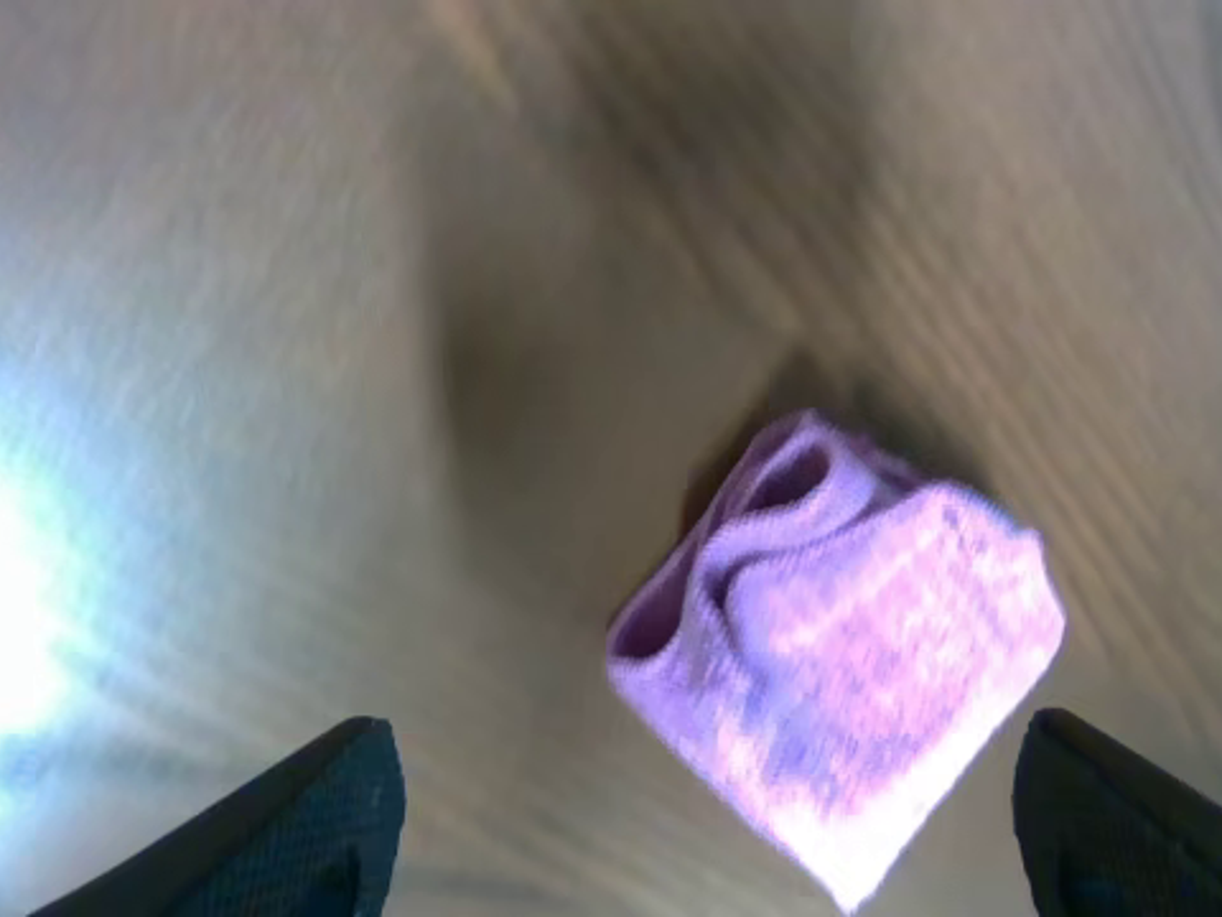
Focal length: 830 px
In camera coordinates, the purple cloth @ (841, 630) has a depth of twenty-five centimetres.
